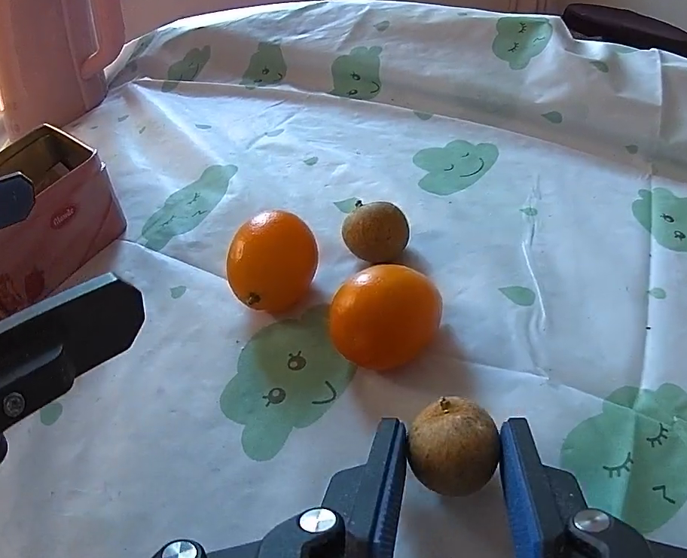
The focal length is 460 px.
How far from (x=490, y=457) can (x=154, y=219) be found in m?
0.214

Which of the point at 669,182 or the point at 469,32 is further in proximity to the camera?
the point at 469,32

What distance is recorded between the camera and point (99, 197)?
0.221m

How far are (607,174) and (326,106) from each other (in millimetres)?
198

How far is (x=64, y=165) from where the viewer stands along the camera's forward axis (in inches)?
11.96

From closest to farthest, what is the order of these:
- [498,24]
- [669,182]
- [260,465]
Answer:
[260,465] < [669,182] < [498,24]

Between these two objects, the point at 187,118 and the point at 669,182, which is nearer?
the point at 669,182

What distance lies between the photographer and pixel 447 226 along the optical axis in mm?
206

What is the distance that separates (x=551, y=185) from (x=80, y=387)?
0.246m

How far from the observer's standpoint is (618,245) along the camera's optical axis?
184 mm

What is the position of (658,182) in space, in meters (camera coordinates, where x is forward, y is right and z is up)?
(0.223, 0.182, 0.062)

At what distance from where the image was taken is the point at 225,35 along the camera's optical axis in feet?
1.277

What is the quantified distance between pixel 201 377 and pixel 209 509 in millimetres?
50

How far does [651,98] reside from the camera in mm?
233

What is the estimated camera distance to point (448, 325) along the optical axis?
0.530 feet

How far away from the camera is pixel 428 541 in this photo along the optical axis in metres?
0.109

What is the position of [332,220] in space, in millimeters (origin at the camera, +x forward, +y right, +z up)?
(220, -6, 28)

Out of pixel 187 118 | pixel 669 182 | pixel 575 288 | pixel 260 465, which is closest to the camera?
pixel 260 465

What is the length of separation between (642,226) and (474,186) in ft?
0.294

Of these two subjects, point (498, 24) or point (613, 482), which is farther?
point (498, 24)

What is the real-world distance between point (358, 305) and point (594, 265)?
10.6 cm

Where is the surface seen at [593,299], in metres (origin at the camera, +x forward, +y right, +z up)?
(0.161, 0.097, -0.007)

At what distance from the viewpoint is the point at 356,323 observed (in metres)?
0.145
